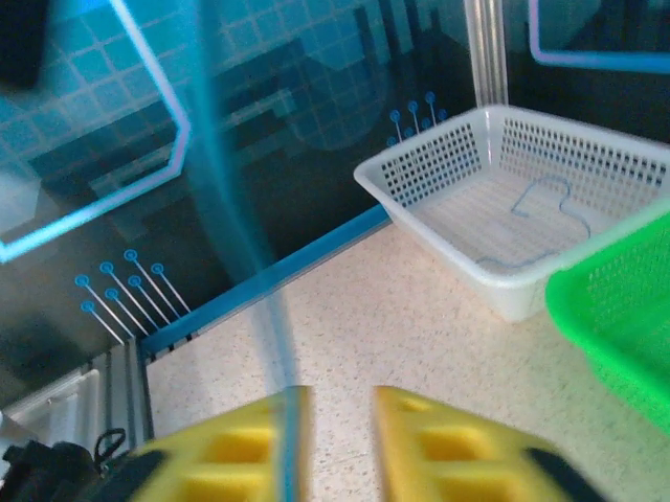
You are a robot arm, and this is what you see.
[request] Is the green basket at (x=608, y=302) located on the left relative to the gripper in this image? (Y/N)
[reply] N
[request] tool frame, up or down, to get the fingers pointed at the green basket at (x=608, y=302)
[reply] down
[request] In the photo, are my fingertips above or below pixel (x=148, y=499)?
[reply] above
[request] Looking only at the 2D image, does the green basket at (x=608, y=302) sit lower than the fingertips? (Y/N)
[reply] N
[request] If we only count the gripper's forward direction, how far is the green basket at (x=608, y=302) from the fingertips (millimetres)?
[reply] 255 mm
